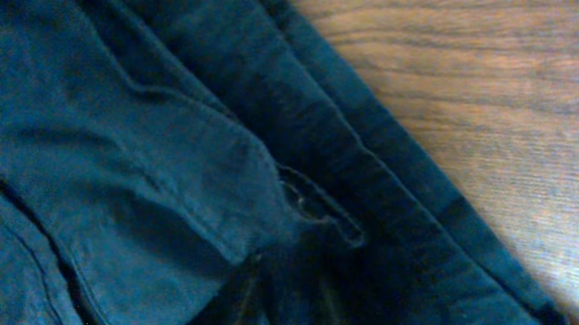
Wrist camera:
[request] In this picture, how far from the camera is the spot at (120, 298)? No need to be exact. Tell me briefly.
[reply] 121 millimetres, roughly.
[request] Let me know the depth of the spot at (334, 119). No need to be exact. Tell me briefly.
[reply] About 90 millimetres from the camera.
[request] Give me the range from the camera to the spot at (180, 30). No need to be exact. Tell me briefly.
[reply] About 105 millimetres from the camera.
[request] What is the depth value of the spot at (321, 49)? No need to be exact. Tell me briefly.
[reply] Roughly 92 millimetres from the viewpoint.
